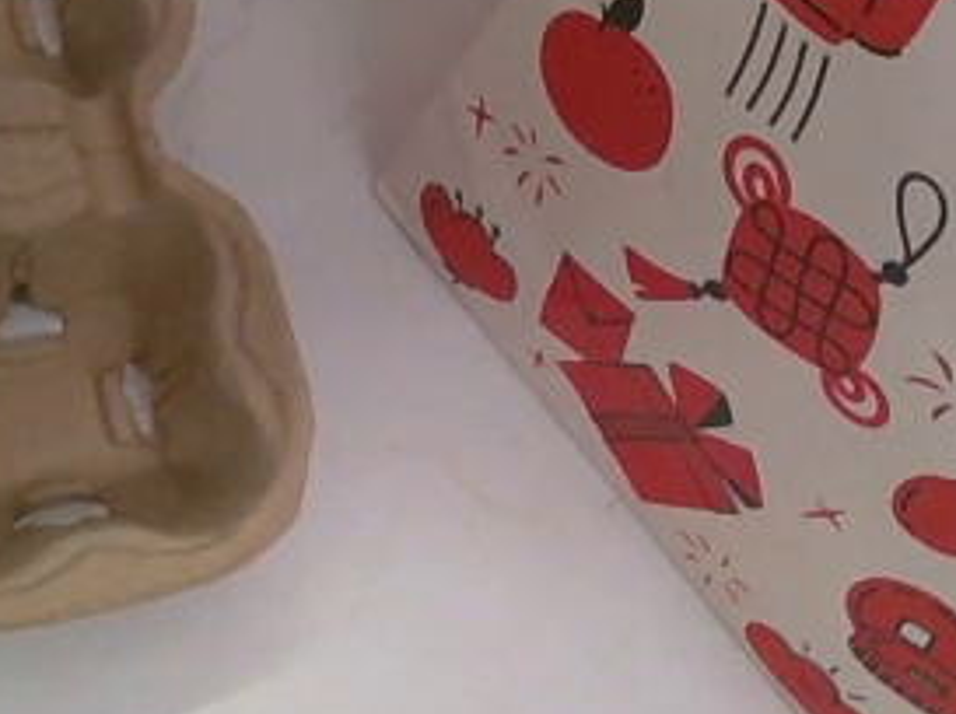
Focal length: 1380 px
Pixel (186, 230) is 0.04 m above the work surface.
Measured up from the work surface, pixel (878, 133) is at 0.15 m.
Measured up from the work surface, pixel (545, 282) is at 0.04 m.
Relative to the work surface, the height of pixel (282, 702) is 0.00 m.
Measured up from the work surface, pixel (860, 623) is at 0.05 m.
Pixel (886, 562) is 0.07 m above the work surface.
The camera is 0.33 m above the work surface.
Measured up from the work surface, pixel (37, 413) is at 0.00 m.
